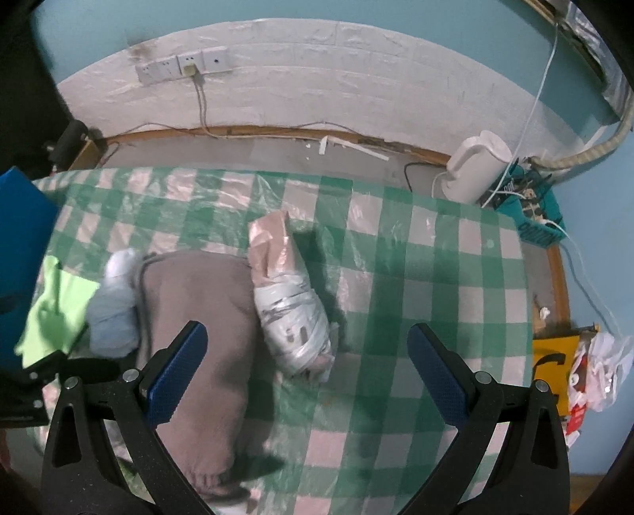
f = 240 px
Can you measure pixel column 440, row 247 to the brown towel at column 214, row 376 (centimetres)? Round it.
22 cm
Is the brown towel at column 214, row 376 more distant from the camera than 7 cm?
yes
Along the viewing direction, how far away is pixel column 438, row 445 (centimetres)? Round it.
15 cm
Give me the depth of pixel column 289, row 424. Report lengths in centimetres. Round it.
17 cm
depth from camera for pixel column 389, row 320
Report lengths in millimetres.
198 mm
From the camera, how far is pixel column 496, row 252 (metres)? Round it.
0.21 m
